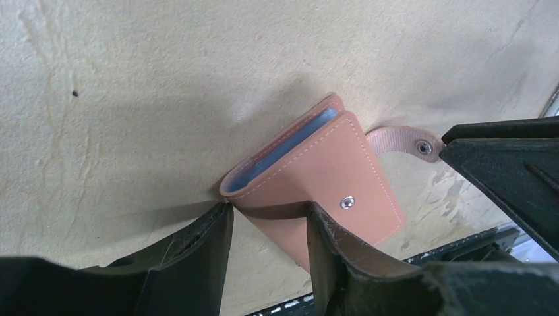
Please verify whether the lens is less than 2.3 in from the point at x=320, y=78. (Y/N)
N

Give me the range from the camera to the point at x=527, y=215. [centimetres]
13.8 cm

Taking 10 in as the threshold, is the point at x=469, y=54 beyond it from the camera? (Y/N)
N

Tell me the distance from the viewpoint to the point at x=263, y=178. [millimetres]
133 mm

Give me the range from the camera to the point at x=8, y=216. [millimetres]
107 mm

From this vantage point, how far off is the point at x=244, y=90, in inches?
5.1 in

